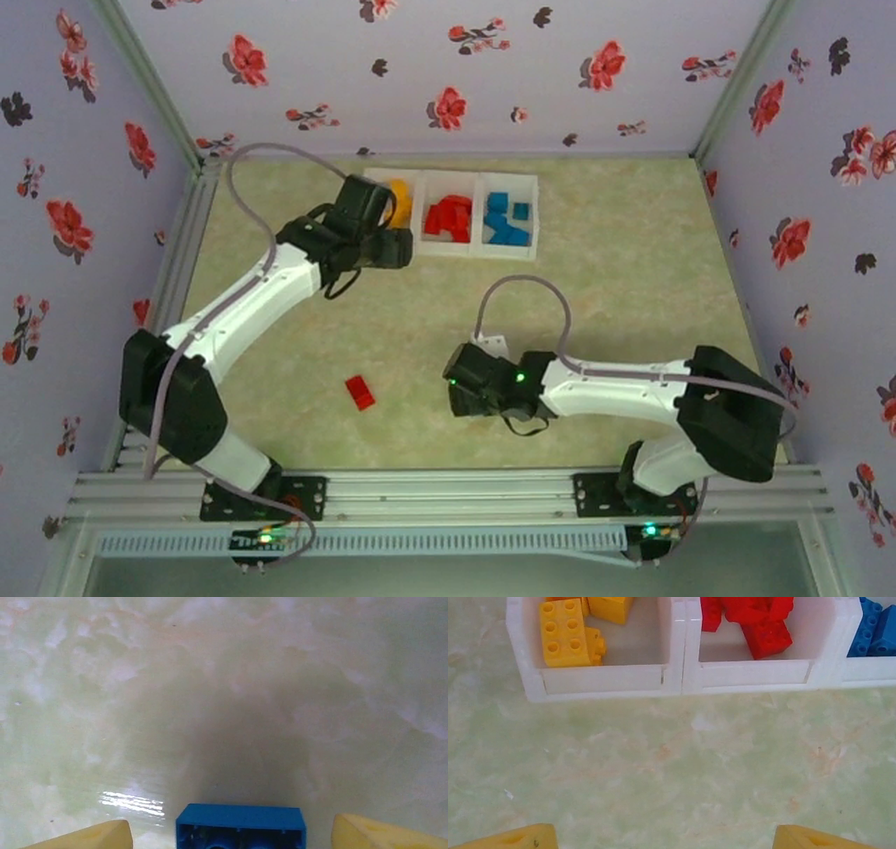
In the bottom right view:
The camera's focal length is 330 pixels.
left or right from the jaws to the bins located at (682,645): Right
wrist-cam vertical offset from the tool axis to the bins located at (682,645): Up by 0.4 centimeters
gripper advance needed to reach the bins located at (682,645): 16.4 centimeters
